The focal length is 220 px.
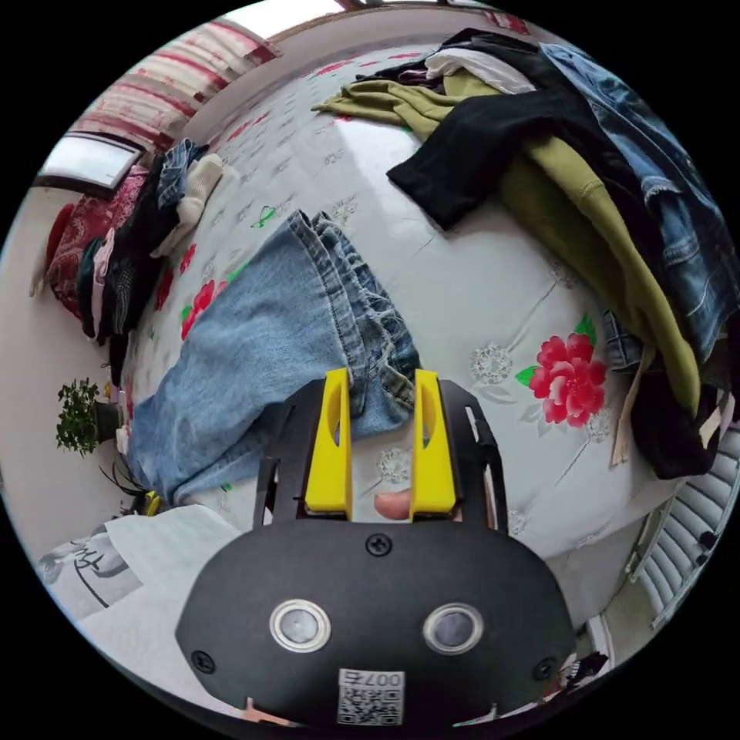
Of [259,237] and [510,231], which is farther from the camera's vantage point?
[259,237]

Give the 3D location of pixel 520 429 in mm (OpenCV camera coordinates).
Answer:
(115, 40, 141)

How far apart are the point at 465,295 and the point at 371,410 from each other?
0.12 meters

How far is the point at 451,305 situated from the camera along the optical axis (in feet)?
0.52

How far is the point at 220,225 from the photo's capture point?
291mm

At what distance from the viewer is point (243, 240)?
0.25 m

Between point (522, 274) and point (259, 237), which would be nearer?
point (522, 274)

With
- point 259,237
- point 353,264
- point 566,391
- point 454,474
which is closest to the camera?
point 454,474

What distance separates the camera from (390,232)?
0.576 ft

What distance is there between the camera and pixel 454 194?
138 mm

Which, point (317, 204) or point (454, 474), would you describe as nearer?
point (454, 474)

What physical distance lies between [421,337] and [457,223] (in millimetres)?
112

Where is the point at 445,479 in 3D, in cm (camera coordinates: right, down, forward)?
(2.5, 3.4, 6.5)

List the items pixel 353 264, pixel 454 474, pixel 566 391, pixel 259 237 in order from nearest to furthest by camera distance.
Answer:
1. pixel 454 474
2. pixel 566 391
3. pixel 353 264
4. pixel 259 237

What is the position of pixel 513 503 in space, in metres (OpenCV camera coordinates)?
(0.117, 0.103, 0.137)

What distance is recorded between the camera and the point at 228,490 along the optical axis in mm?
247

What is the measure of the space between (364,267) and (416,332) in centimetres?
7.7

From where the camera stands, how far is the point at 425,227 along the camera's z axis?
165 mm

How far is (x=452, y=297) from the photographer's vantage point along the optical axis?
15.9 cm

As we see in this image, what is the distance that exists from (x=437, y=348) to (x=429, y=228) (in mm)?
111

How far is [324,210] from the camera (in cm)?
20.2

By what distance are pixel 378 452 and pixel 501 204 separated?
253 millimetres

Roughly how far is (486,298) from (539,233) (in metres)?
0.08
